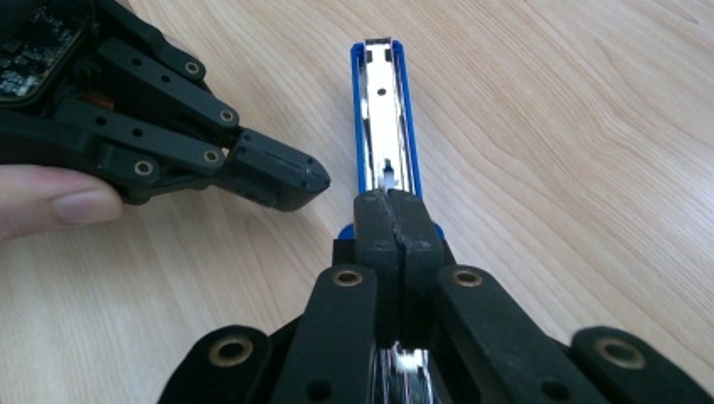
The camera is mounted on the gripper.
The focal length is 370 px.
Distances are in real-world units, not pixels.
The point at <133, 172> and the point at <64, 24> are 48 mm apart.
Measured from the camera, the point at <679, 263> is 163 mm away.
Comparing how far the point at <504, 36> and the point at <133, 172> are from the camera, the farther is the point at <504, 36>.
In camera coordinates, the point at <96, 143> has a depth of 107 mm.
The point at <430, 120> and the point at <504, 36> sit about 79 mm from each other.
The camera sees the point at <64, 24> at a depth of 109 mm.
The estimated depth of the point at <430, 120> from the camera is 200 mm.
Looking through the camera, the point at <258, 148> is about 137 mm away.
